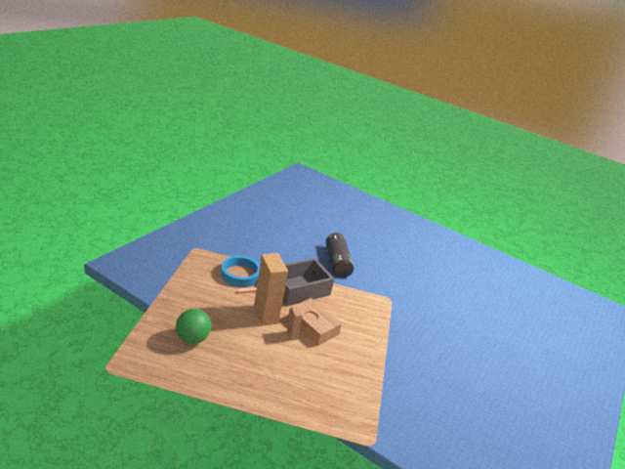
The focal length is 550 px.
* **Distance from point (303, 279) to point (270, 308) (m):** 0.19
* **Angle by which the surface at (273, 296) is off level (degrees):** 90
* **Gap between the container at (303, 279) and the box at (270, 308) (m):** 0.03
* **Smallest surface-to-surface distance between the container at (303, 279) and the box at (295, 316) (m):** 0.08
